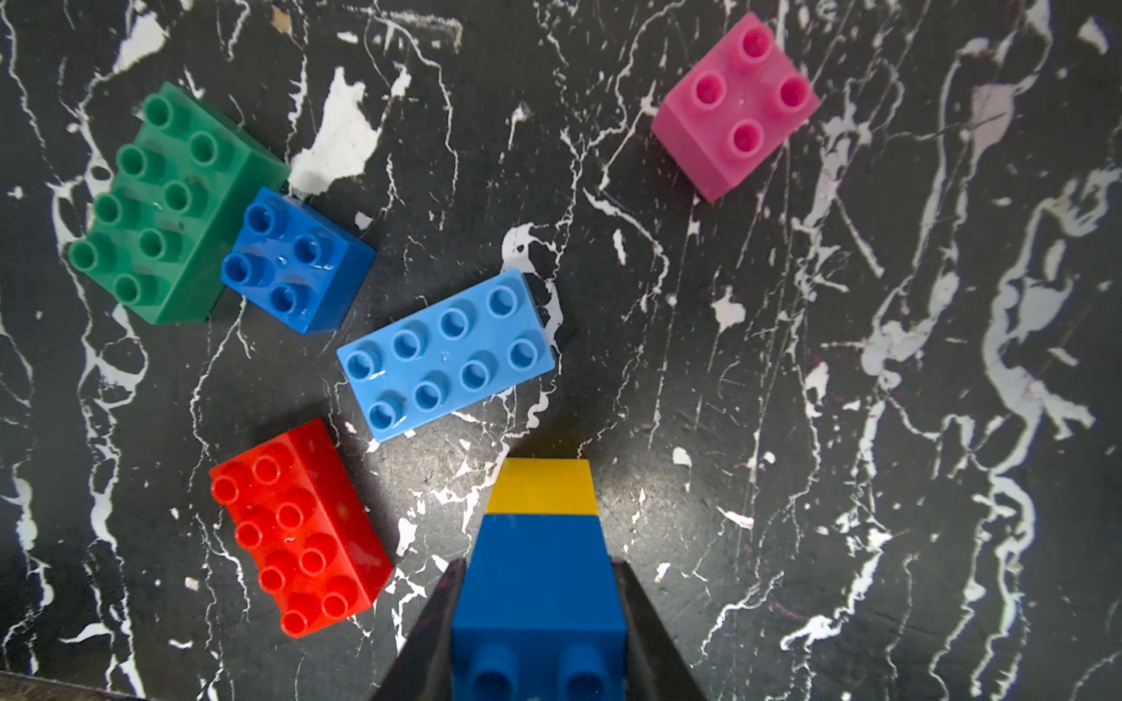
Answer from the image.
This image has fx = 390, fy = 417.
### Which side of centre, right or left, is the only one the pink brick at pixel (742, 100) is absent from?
left

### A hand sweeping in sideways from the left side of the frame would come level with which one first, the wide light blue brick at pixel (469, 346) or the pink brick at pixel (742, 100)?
the wide light blue brick

